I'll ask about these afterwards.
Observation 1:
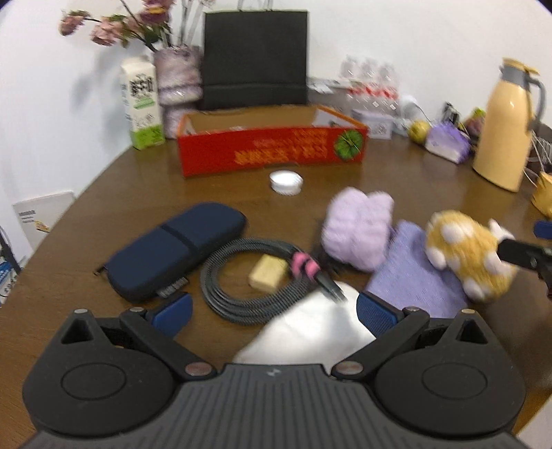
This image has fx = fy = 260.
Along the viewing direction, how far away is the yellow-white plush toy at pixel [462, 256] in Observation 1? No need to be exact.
182mm
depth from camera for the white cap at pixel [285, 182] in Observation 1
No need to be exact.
339mm
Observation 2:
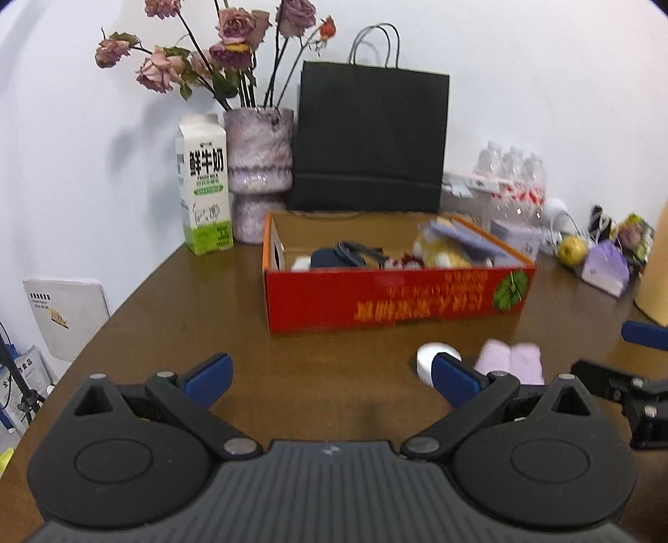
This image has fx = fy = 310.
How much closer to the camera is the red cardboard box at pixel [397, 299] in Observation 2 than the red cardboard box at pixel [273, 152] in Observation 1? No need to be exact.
89mm
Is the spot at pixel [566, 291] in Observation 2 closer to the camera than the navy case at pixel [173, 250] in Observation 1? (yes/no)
no
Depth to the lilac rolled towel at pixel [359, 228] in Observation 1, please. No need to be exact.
208mm
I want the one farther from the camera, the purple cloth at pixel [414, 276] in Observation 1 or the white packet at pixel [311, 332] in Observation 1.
the purple cloth
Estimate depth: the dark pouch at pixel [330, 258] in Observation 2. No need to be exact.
393mm
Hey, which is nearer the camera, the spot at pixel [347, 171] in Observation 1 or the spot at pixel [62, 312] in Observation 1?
the spot at pixel [62, 312] in Observation 1
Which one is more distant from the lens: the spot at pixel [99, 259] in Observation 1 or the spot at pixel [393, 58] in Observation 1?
the spot at pixel [393, 58] in Observation 1
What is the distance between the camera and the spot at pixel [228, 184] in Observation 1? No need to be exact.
370mm
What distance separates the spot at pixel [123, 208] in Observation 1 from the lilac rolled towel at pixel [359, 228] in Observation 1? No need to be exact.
308mm
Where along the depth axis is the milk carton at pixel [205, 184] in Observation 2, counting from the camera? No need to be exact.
452mm
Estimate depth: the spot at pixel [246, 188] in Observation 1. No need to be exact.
357mm
